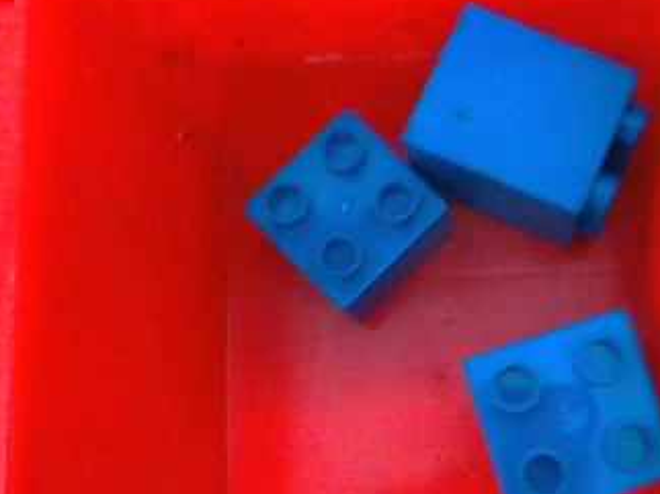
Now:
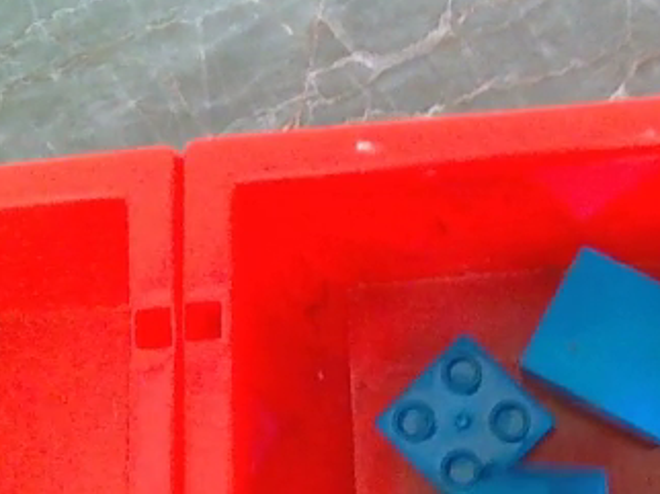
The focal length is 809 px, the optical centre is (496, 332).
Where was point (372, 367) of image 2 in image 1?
[249, 157]
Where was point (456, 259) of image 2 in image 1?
[341, 23]
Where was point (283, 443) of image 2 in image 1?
[113, 180]
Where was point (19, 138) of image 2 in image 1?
out of view
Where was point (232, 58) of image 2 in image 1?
out of view
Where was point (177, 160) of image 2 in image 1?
out of view
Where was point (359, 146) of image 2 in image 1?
out of view
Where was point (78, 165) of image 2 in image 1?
out of view
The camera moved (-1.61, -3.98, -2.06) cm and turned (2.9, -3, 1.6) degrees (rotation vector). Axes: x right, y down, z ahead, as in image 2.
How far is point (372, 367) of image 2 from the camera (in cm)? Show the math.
In image 1: (249, 157)
Lens distortion: small
With the camera's turn undone = (249, 157) rotated by (-2.9, 3, -1.6) degrees = (293, 208)
Parallax in y = 208 − 367 = -159 px
Pixels from centre = 208 − 332 = -124 px
Depth = (focal length × move down − pixels from centre × move ahead) ÷ parallax = (809 × (-3.98) − (-124) × (-2.06)) ÷ (-159) = (-3219.82 − 255.44) ÷ (-159) = -3475.26 ÷ (-159) = 21.9 cm
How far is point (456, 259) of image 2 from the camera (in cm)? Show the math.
In image 1: (341, 23)
Lens distortion: small
With the camera's turn undone = (341, 23) rotated by (-2.9, 3, -1.6) degrees = (379, 75)
Parallax in y = 75 − 259 = -184 px
Pixels from centre = 75 − 332 = -257 px
Depth = (focal length × move down − pixels from centre × move ahead) ÷ parallax = (809 × (-3.98) − (-257) × (-2.06)) ÷ (-184) = (-3219.82 − 529.42) ÷ (-184) = -3749.24 ÷ (-184) = 20.4 cm
